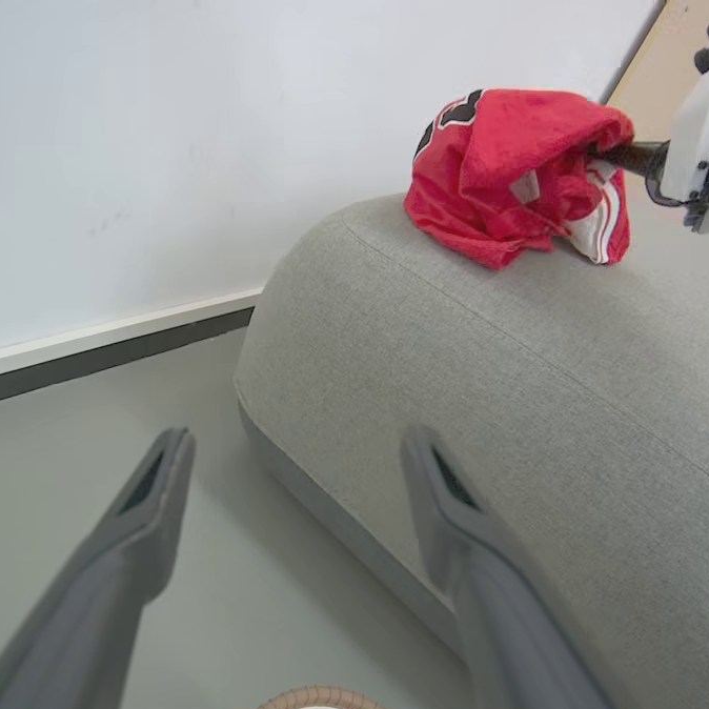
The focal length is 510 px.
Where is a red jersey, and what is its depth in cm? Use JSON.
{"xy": [505, 167], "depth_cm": 36.4}
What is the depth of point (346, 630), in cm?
51.8
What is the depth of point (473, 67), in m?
0.83
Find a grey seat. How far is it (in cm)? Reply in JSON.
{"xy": [611, 420], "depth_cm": 34.1}
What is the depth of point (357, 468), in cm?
45.8
